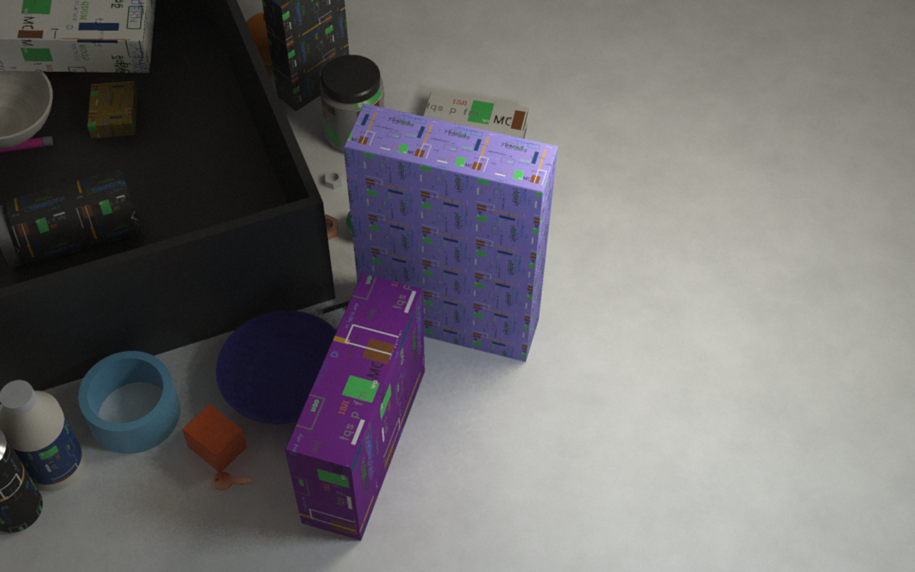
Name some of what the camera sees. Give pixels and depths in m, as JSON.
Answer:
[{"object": "box", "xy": [112, 109], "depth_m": 1.506}]

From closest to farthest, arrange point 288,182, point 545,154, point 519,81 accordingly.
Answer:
point 545,154 → point 288,182 → point 519,81

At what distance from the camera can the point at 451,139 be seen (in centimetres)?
113.3

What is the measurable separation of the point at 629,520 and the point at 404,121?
0.450 m

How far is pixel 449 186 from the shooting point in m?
1.130

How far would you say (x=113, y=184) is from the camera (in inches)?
53.91

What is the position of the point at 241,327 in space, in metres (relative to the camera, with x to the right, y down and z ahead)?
(-0.228, 0.044, 1.312)

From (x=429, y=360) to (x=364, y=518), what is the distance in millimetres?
207

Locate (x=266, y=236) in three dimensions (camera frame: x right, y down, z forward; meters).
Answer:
(-0.193, -0.050, 1.248)

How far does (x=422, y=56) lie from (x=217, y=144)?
291 mm

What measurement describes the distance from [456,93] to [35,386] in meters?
0.620

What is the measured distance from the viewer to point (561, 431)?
1.285 metres

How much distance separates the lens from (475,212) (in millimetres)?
1149

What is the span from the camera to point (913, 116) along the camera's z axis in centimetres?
154.4

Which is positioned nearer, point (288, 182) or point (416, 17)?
point (288, 182)

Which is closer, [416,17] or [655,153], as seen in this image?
[655,153]

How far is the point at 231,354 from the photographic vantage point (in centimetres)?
130.6

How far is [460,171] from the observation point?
3.646ft
